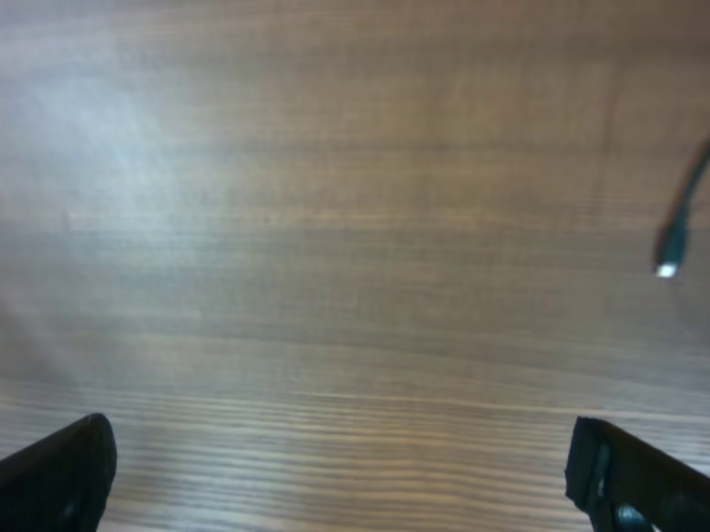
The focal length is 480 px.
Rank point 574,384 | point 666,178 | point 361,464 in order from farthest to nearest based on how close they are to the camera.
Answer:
point 361,464 → point 574,384 → point 666,178

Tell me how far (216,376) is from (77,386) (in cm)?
12.0

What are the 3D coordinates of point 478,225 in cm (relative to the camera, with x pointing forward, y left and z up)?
(31.2, -8.0, 2.6)

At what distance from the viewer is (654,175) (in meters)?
0.291

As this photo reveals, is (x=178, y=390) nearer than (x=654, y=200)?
No

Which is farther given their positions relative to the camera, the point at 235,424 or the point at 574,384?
the point at 235,424

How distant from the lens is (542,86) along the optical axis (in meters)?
0.294

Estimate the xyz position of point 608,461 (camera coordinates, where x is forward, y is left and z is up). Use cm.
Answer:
(8.5, -4.5, -3.5)

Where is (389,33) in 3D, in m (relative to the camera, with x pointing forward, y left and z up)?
(0.303, -0.022, 0.148)

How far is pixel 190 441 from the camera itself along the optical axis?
14.50 inches

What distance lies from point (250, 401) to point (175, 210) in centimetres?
15.0

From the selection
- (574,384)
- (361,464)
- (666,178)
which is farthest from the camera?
(361,464)

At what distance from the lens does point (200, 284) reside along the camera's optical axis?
34.8 cm

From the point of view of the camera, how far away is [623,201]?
11.66 inches

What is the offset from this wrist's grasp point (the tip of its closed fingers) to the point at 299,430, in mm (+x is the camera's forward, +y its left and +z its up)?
(258, 40, -87)

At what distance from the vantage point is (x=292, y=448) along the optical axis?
1.168ft

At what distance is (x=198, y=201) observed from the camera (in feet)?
1.112

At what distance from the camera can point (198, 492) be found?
0.374 meters

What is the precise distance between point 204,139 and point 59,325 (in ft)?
0.623

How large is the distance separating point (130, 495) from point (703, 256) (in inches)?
17.67

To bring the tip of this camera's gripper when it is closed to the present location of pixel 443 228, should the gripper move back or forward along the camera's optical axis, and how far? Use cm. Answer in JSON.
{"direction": "forward", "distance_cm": 22.1}

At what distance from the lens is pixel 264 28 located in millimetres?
315

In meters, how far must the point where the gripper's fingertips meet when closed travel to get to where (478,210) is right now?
0.241

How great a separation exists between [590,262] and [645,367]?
0.077 metres

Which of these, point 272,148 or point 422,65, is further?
point 272,148

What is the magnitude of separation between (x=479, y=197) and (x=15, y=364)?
0.385 m

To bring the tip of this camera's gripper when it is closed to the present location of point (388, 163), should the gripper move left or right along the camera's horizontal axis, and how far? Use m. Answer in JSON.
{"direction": "right", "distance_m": 0.023}
